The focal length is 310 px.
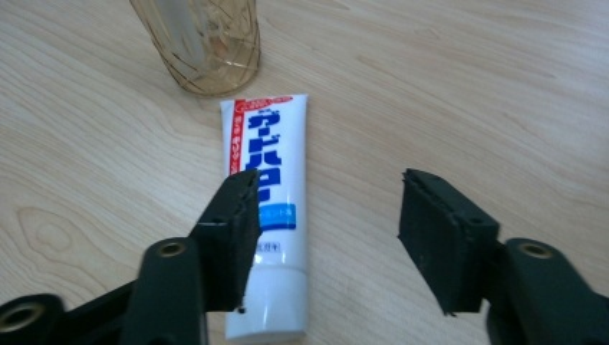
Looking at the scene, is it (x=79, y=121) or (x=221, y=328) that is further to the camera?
(x=79, y=121)

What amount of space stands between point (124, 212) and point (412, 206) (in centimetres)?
17.0

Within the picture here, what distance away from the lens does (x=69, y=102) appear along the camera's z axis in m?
0.230

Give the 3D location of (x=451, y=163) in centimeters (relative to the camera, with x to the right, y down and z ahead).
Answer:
(9.7, -0.7, 20.2)

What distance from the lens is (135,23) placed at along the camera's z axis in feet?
0.900

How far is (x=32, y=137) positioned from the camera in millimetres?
215

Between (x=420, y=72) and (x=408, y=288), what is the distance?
0.163 metres

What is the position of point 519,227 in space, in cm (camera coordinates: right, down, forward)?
(12.6, 3.2, 18.0)

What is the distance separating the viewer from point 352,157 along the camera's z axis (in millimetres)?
205

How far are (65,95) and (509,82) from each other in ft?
1.106

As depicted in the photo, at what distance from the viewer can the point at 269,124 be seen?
187mm

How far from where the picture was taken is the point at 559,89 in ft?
0.761

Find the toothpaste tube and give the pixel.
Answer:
[266,216]

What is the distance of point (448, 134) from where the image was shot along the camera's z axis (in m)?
0.213

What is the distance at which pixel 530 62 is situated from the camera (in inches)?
9.72

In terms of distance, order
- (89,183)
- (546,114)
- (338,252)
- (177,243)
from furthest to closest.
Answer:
1. (546,114)
2. (89,183)
3. (338,252)
4. (177,243)

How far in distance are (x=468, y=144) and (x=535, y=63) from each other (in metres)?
0.106
